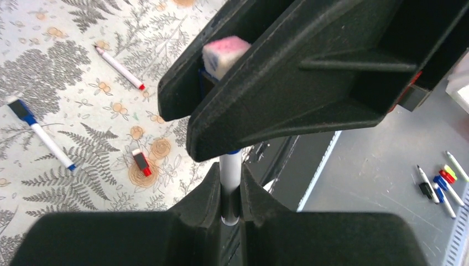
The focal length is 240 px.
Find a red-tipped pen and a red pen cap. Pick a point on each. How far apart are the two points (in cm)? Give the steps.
Red-tipped pen: pixel (119, 67), depth ≈ 33.5 cm
Red pen cap: pixel (141, 162), depth ≈ 32.1 cm
Offset across the image ≈ 13.7 cm
Depth offset = 33.5 - 32.1 = 1.4 cm
Total distance = √(offset across the image² + depth offset²) = √(13.7² + 1.4²) = 13.8 cm
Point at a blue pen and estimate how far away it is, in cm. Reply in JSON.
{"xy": [43, 136], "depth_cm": 29.5}
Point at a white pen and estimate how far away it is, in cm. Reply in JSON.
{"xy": [230, 185], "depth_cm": 10.4}
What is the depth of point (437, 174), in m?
0.497
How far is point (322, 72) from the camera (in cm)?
7.2
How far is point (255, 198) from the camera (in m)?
0.087
